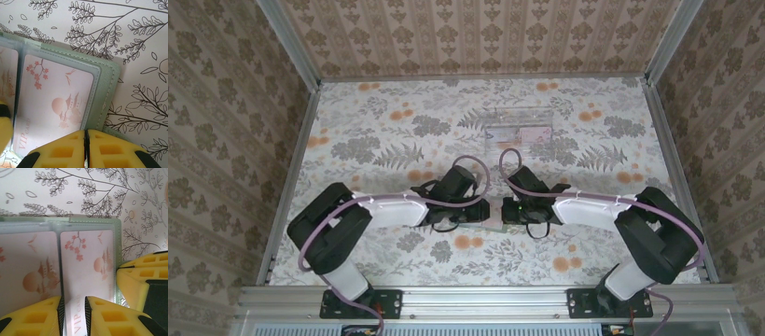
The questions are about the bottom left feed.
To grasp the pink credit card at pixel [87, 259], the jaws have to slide right.
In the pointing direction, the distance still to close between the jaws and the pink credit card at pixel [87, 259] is 3.4 cm.
